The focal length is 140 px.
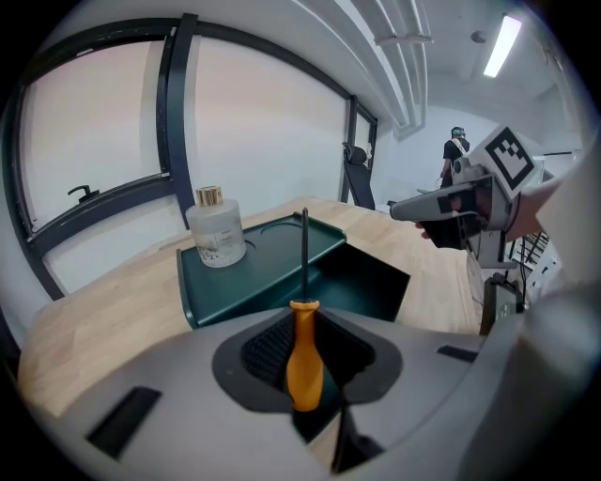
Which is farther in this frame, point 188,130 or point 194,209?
point 188,130

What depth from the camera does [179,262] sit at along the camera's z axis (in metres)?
0.146

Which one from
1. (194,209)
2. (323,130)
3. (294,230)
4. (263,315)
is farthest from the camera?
(323,130)

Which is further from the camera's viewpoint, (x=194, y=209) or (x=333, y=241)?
(x=333, y=241)

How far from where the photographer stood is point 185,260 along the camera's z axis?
0.165 metres

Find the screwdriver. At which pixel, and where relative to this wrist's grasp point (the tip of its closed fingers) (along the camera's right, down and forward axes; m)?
(302, 362), offset (-0.006, 0.048, -0.014)

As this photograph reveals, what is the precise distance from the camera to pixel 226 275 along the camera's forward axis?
15.4cm

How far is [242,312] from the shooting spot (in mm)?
132

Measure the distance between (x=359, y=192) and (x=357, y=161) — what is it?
285mm

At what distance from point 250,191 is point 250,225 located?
524mm

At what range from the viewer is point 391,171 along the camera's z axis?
232.3 centimetres

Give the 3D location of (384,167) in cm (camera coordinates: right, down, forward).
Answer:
(142.5, -122.4, 205.0)

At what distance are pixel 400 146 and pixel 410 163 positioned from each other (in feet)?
1.359

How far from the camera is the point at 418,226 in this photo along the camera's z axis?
6.48 inches

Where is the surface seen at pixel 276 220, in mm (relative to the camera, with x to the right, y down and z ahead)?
(-48, -40, 284)

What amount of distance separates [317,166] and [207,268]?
4.349ft

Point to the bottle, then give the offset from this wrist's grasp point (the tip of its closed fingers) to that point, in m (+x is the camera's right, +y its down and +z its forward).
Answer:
(217, 234), offset (-0.102, -0.060, 0.038)

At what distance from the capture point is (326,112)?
3.419ft

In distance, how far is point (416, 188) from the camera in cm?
230.9
